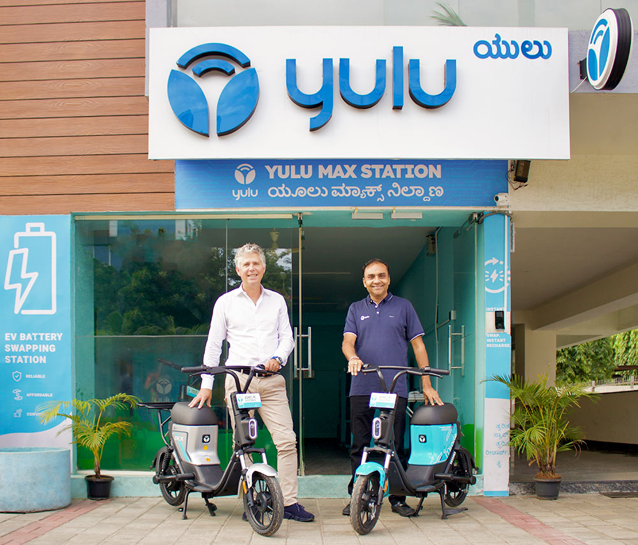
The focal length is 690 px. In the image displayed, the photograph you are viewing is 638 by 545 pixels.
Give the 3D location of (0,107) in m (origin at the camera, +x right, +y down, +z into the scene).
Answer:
(-2.84, -1.47, 6.18)

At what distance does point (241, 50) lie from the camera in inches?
217

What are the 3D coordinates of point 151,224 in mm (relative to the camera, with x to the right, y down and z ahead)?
(-1502, -429, 6211)

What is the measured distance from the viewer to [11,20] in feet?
20.6

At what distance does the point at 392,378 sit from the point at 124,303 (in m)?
2.55

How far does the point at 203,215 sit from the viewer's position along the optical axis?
6137 mm

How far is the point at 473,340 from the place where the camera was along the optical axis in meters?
6.14

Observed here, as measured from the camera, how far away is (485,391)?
5875 mm

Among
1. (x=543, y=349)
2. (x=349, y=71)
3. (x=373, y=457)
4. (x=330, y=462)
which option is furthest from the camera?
(x=543, y=349)

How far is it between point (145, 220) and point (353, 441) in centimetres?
275

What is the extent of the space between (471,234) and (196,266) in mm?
2501

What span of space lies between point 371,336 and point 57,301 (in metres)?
2.81

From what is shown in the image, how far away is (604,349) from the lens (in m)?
28.9

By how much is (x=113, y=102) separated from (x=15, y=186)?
3.74ft

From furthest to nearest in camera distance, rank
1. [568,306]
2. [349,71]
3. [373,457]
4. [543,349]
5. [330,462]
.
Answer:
[543,349] → [568,306] → [330,462] → [349,71] → [373,457]

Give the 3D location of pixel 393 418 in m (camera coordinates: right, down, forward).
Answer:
(0.48, 0.94, 4.45)

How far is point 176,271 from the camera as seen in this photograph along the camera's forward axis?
6.18 metres

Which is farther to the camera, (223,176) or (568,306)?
(568,306)

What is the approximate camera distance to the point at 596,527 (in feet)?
15.3

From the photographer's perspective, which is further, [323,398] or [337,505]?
[323,398]

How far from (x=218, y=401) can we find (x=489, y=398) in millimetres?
2321

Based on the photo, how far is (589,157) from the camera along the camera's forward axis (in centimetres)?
623
